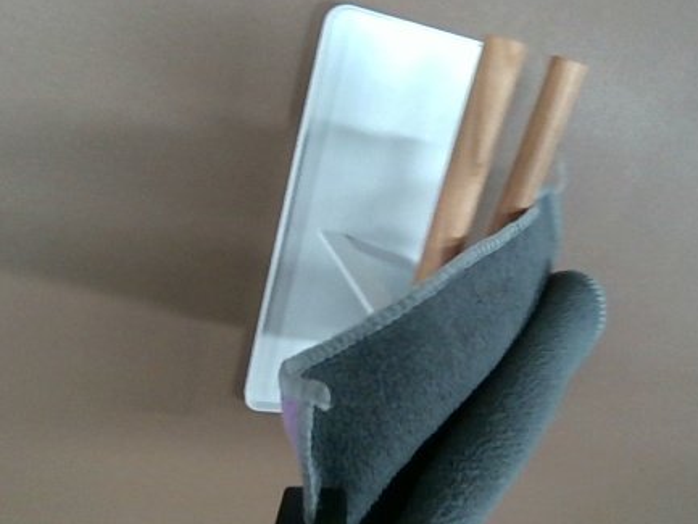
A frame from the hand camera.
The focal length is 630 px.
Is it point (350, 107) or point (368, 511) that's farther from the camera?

point (350, 107)

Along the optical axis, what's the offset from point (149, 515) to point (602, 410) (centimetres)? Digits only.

7.0

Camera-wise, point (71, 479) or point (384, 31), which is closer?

point (384, 31)

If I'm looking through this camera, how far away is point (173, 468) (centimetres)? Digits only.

40.2

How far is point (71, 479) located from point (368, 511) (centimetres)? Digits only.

30.1

